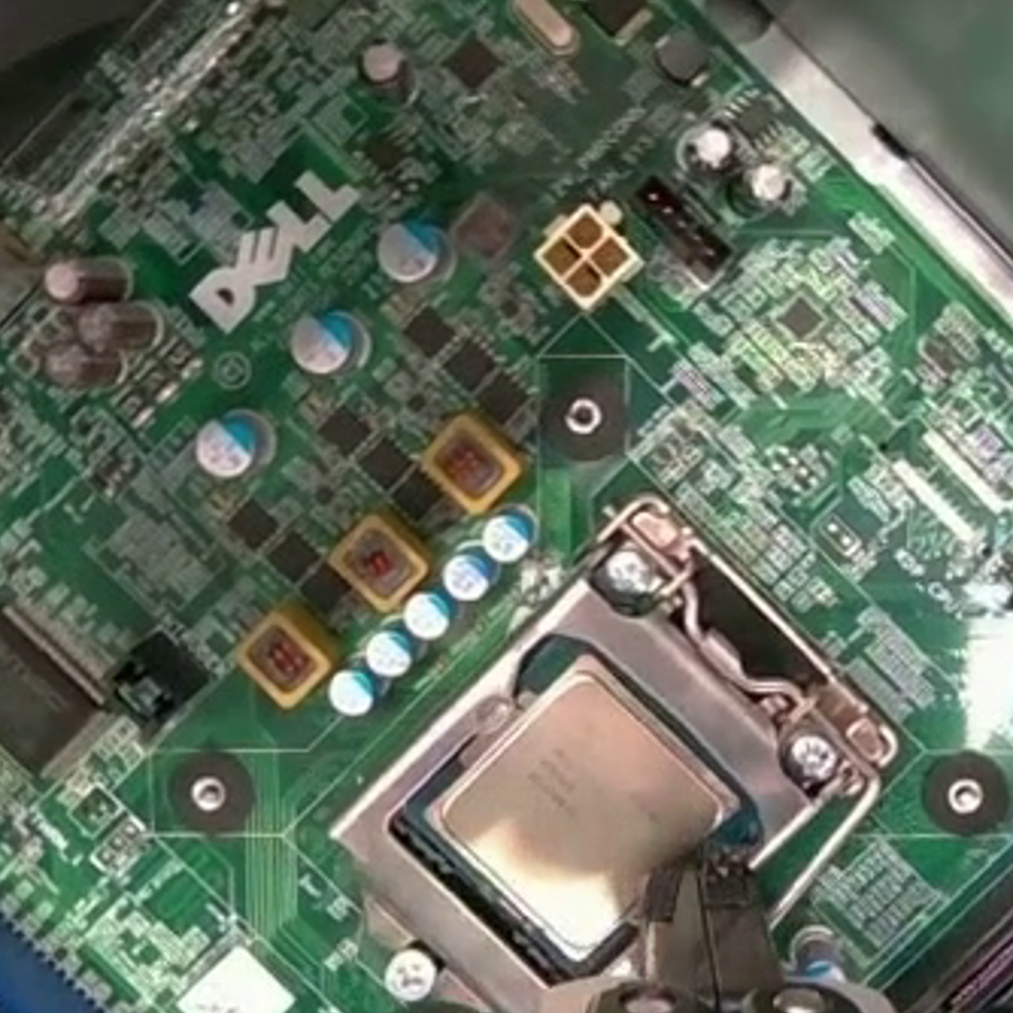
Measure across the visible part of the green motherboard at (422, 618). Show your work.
Physical size: about 16.1 cm
Edges: (59, 977), (864, 182)
Size in pixels = sqrt((864 - 59)^2 + (977 - 182)^2) = 1131 px
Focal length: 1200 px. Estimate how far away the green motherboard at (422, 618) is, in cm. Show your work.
Depth = focal length * physical size / size in pixels = 1200 * 16.1 / 1131 = 17.1 cm
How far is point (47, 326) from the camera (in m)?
0.17
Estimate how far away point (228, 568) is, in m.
0.17
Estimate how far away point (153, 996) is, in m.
0.17
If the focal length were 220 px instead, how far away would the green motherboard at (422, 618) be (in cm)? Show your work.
Depth = focal length * physical size / size in pixels = 220 * 16.1 / 1131 = 3.1 cm
